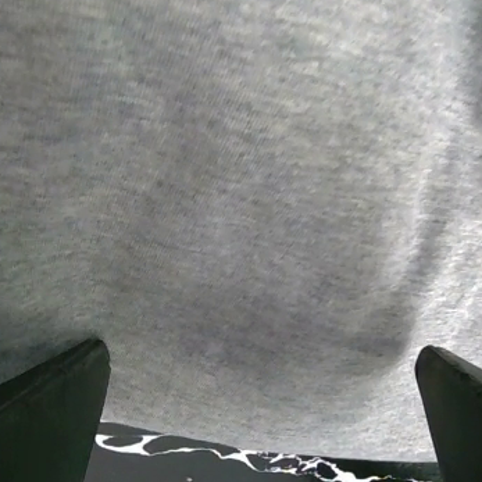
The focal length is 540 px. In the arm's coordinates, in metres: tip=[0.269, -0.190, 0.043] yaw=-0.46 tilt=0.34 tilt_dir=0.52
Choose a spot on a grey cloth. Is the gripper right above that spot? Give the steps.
Grey cloth: pixel (275, 172)
Where the gripper would land: (260, 350)
Error right in the picture ≈ 0.003 m
Error up in the picture ≈ 0.053 m
Picture right, in the arm's axes = (cos(yaw), sin(yaw)) = (cos(-0.46), sin(-0.46)) = (0.896, -0.444)
Picture up, in the arm's axes = (-sin(yaw), cos(yaw)) = (0.444, 0.896)
Move = error right · picture right + error up · picture up = 0.003 · (0.896, -0.444) + 0.053 · (0.444, 0.896) = (0.026, 0.046) m
Goal = tip + move = (0.269, -0.190) + (0.026, 0.046) = (0.295, -0.144) m
Length of the move = √(0.026² + 0.046²) = 0.053 m
Lined up (within 0.02 m)? 0.053 ≥ 0.02, so no
